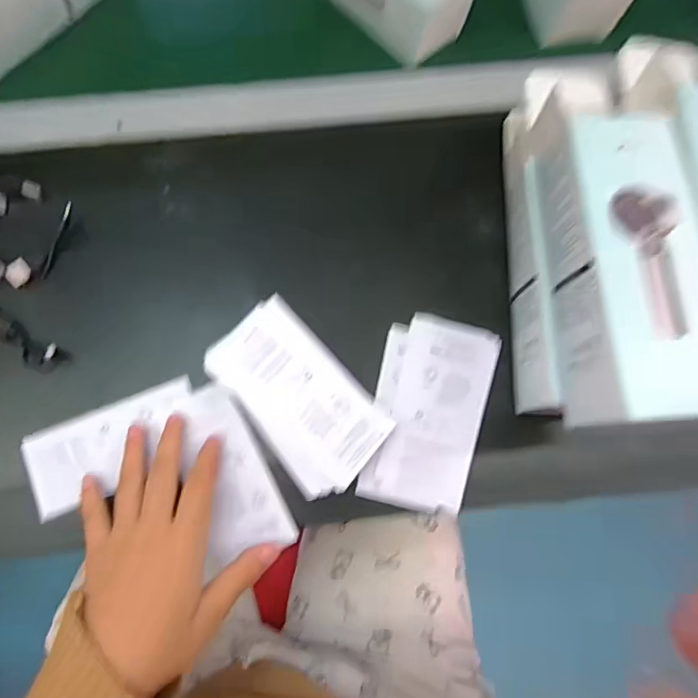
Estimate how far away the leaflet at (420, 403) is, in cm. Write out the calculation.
Endpoints: (449, 321), (402, 509)
Physical size ≈ 13.5 cm
Size in pixels = √((449 − 402)² + (509 − 321)²) = 194 px
Focal length ≈ 510 px
Depth = focal length × physical size / size in pixels = 510 × 13.5 / 194 = 35.5 cm
